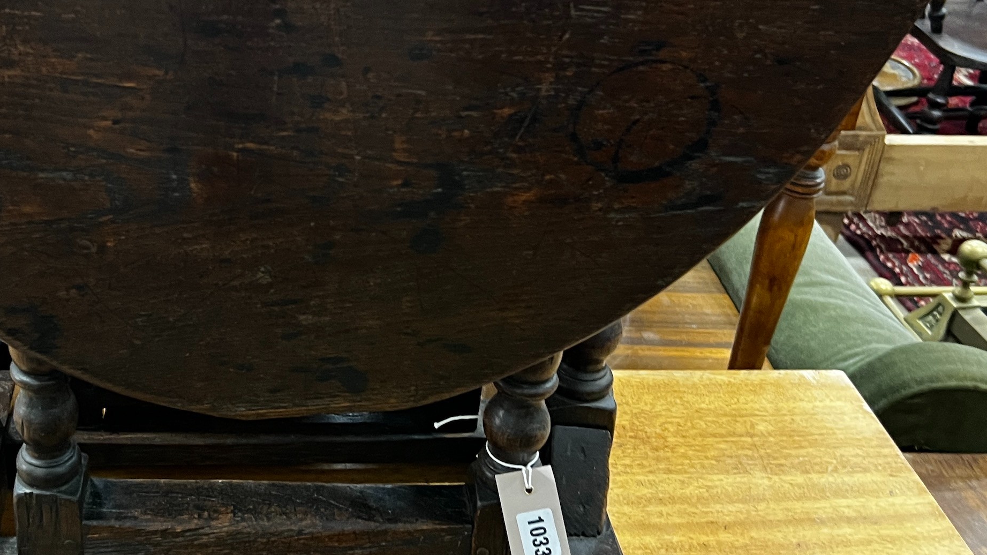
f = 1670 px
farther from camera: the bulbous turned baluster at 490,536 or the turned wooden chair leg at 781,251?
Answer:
The turned wooden chair leg
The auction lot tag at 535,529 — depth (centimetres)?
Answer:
~92.7 centimeters
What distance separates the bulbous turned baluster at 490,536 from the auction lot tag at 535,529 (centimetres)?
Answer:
~2.6 centimeters
